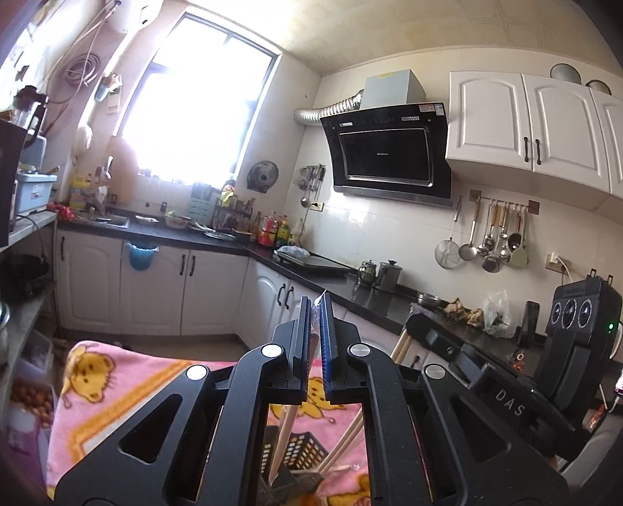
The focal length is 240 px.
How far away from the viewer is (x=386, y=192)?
144.3 cm

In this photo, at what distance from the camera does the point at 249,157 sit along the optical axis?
6.397 ft

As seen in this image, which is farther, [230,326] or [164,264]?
[230,326]

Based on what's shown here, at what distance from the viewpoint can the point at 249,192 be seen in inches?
78.82

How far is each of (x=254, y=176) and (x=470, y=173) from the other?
1.670 metres

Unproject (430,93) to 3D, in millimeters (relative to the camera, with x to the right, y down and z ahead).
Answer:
(866, -1129, 1321)

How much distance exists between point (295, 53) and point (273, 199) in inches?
63.71

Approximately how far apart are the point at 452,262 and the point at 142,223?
1.887m

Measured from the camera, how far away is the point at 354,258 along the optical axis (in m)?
1.652

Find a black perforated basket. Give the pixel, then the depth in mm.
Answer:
(302, 454), 278 mm

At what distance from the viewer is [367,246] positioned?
159.2 cm

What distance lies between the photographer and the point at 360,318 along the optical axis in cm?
92.0

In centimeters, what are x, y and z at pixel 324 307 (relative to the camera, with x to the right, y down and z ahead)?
(0.6, 2.8, 10.9)

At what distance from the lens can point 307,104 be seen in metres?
2.196

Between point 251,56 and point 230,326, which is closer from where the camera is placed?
point 230,326

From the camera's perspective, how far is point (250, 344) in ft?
4.844

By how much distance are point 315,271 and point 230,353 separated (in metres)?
0.794

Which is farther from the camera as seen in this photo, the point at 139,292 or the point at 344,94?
the point at 344,94
